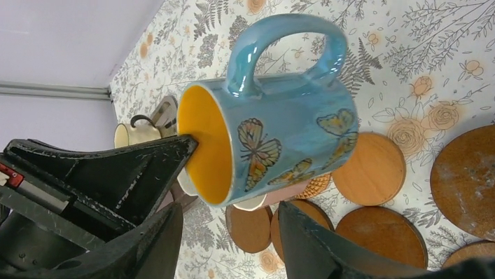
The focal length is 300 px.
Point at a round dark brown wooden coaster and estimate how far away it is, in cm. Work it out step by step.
Pixel: (479, 166)
Opposite edges: (477, 128), (477, 236)
Size in the image = 236 − 128 = 108 px
Real size ≈ 10.4 cm
Depth = focal length × real size / size in the image = 300 × 10.4 / 108 = 28.9 cm
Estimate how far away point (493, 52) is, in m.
0.279
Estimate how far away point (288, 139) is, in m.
0.182
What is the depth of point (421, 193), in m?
0.334
